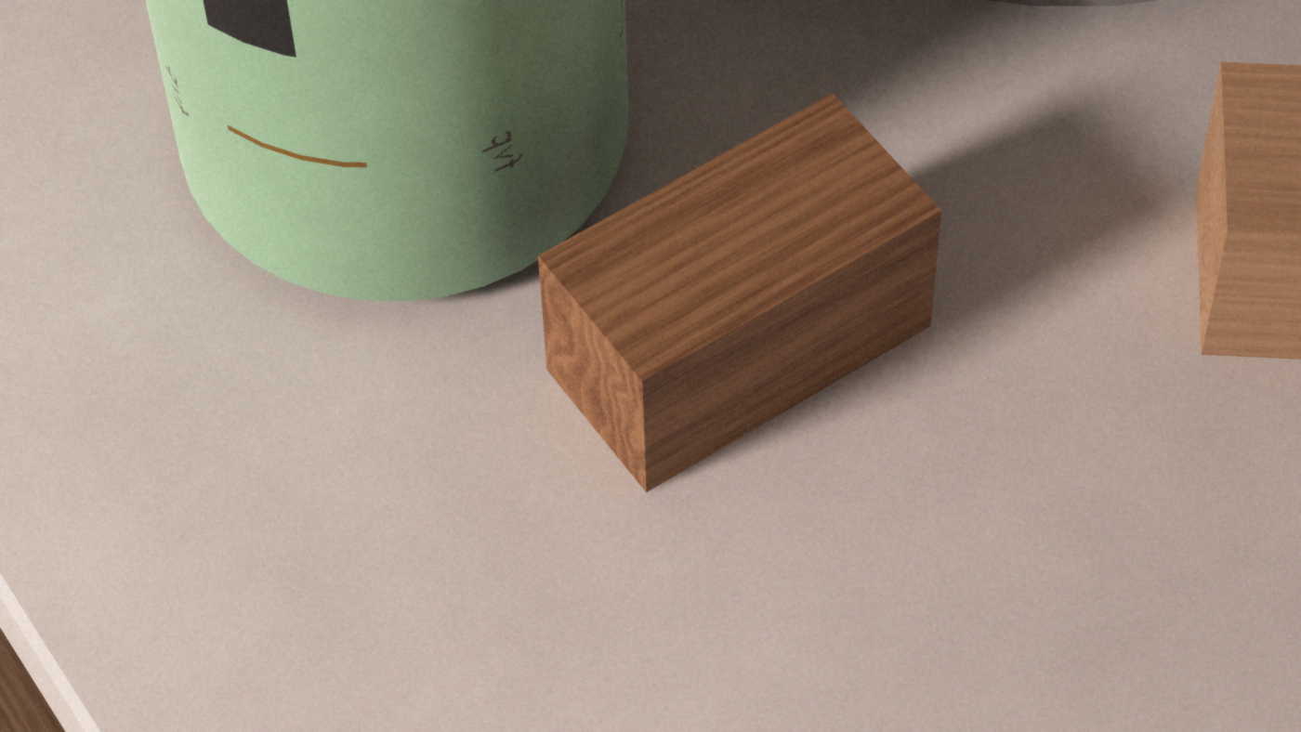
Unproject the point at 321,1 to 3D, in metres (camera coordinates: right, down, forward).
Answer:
(-0.055, -0.061, 0.548)

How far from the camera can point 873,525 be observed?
59.6 centimetres

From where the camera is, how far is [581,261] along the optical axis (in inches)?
23.05

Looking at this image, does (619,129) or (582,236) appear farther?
(619,129)

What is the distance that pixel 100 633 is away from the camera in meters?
0.586

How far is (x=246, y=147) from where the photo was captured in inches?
23.27

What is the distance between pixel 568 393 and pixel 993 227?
0.090m

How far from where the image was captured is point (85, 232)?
0.636 m

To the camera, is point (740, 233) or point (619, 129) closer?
point (740, 233)

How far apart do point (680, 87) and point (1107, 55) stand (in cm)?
8.5

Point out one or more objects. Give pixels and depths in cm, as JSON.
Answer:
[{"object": "block", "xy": [739, 290], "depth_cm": 58.1}]

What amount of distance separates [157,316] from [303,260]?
0.033 m

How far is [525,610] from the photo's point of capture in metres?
0.587

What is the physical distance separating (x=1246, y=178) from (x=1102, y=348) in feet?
0.151

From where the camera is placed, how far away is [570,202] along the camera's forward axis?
619 mm

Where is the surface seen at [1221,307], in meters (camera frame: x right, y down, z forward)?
(0.105, -0.011, 0.603)

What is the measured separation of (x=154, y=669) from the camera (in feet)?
1.908
